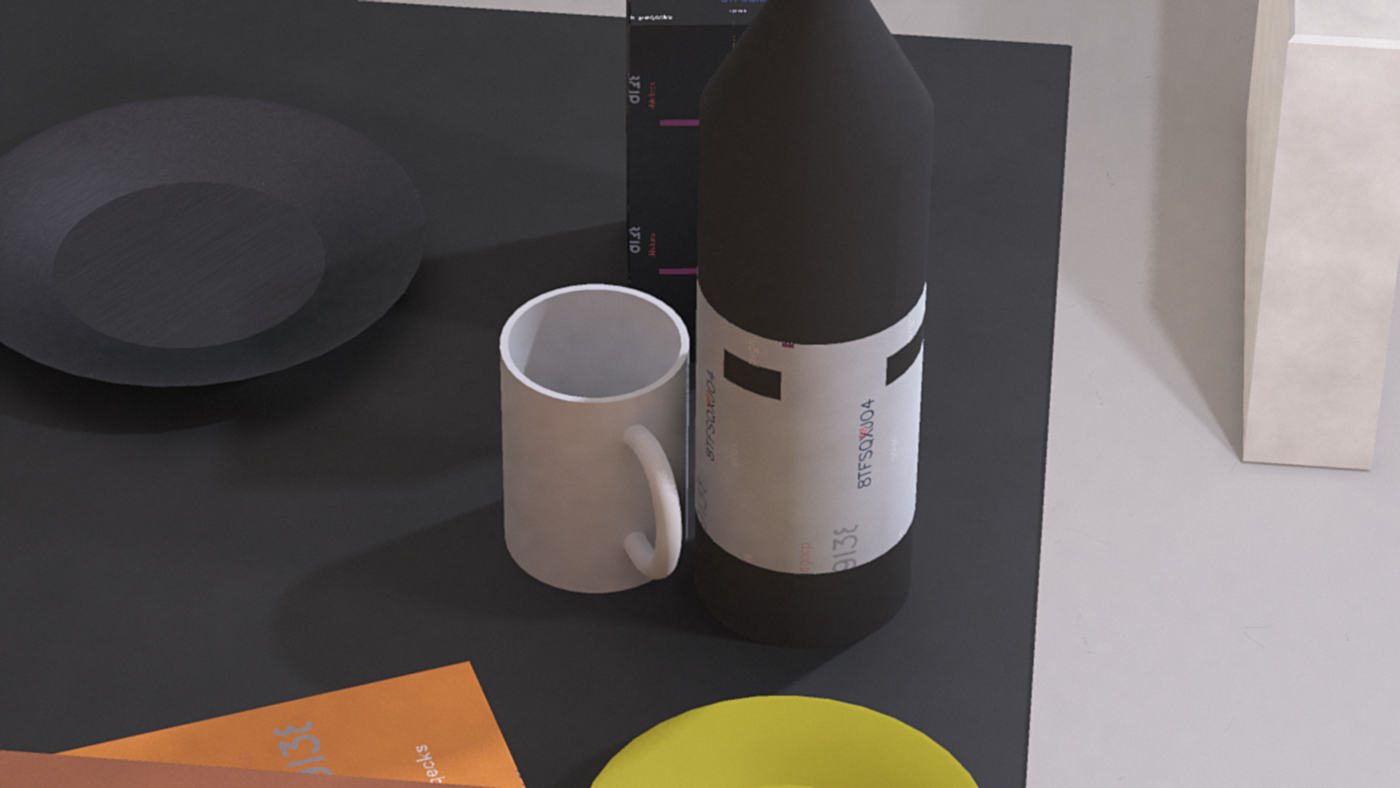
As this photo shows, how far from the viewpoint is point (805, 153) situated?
1.682 meters

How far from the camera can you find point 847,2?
167.2cm

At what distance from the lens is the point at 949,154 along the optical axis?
2.088 meters

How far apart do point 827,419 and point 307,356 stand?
0.284m

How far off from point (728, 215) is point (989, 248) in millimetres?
343

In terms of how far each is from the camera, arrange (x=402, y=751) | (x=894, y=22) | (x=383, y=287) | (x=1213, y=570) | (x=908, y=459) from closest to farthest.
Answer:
(x=402, y=751) < (x=908, y=459) < (x=383, y=287) < (x=1213, y=570) < (x=894, y=22)

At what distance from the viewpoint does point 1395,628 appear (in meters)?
3.106

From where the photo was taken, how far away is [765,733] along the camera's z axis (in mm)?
1775

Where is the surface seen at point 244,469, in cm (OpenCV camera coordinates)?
(-18.9, 3.1, 191.4)

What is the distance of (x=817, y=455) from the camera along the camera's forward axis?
5.799 ft

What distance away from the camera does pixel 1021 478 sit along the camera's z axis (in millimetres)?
1913

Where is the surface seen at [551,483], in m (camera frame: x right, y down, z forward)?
(-0.059, 0.035, 1.825)

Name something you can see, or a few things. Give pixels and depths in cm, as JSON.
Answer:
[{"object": "plate", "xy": [199, 240], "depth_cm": 202.8}]

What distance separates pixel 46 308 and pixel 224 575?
18.6cm

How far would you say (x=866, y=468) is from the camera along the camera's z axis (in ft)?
5.838

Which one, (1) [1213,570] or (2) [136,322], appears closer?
(2) [136,322]

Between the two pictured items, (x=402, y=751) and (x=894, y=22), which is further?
(x=894, y=22)

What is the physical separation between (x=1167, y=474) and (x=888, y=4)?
60.4cm
